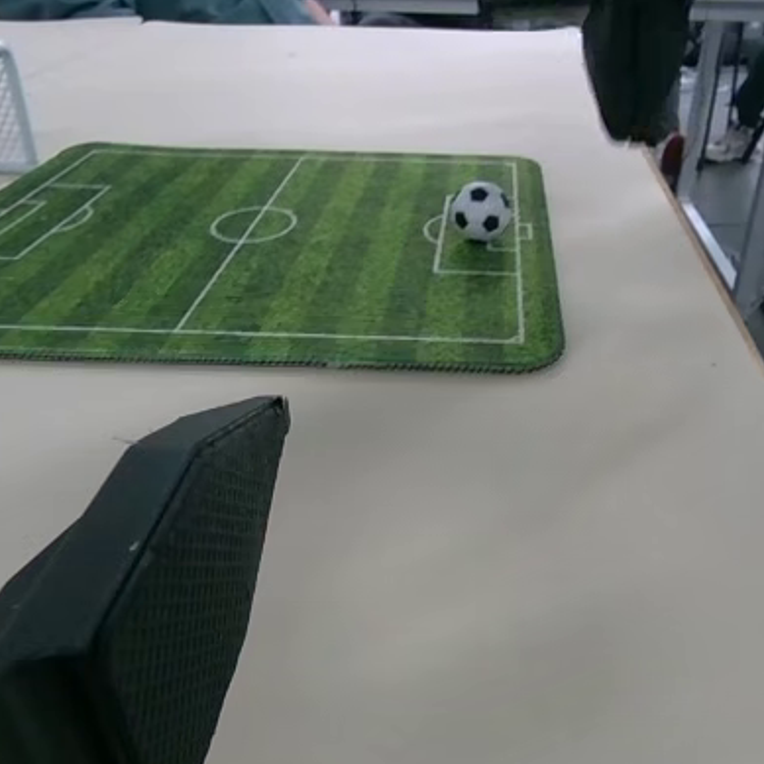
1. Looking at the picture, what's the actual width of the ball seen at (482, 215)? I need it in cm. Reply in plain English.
Width-wise, the ball seen at (482, 215) comes in at 2.2 cm.
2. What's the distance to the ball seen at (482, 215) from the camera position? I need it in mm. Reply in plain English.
The ball seen at (482, 215) sits 290 mm from the camera.
